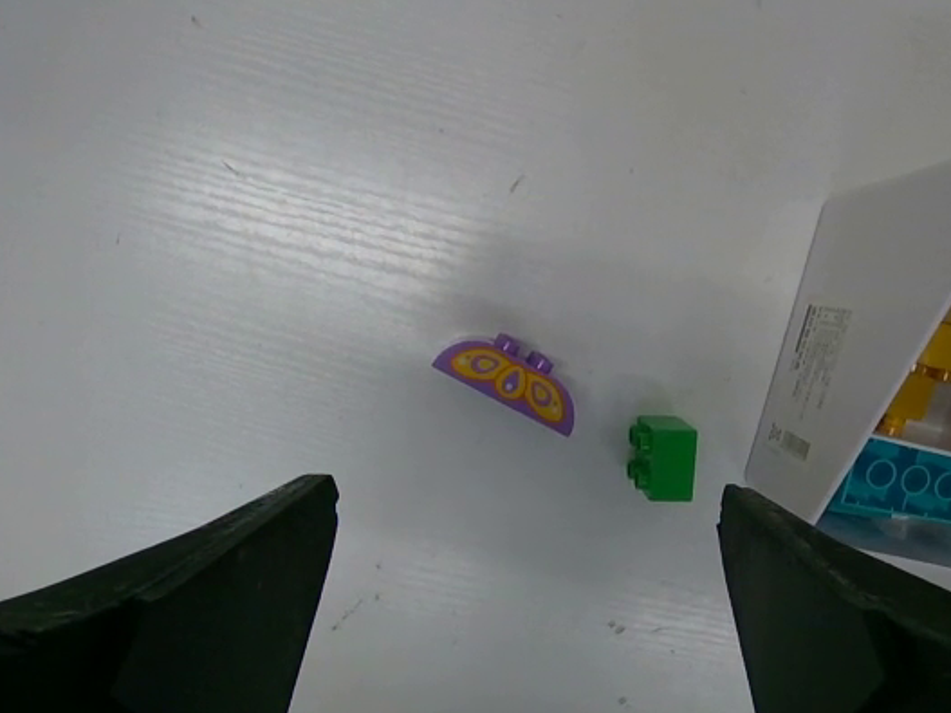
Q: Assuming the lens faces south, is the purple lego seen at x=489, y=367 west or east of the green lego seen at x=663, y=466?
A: East
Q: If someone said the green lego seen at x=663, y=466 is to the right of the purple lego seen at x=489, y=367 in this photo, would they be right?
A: Yes
